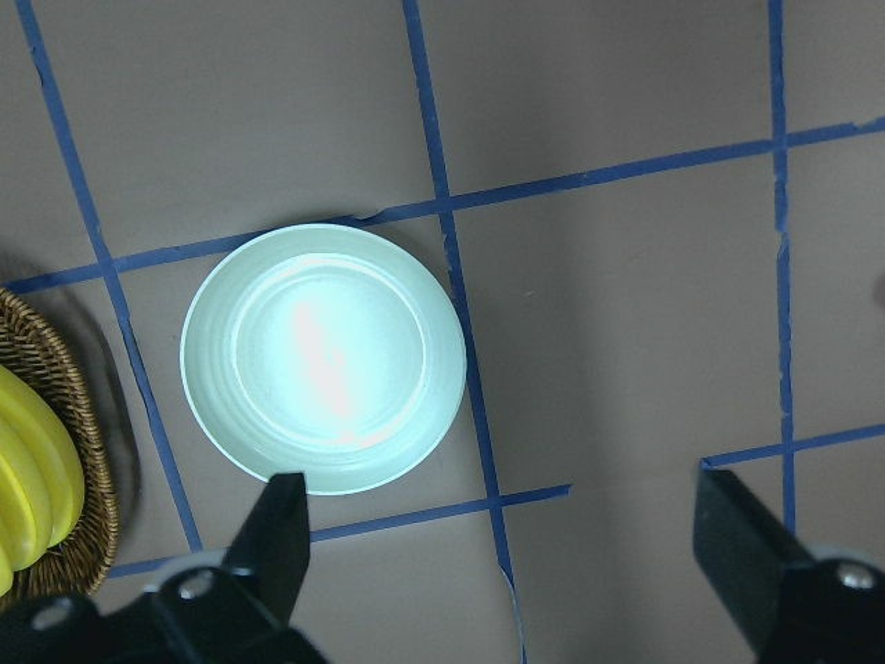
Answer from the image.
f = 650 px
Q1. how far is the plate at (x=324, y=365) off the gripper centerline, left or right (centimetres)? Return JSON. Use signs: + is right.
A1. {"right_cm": -11.2}

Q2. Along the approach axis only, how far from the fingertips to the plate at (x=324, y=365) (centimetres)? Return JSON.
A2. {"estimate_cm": 30.4}

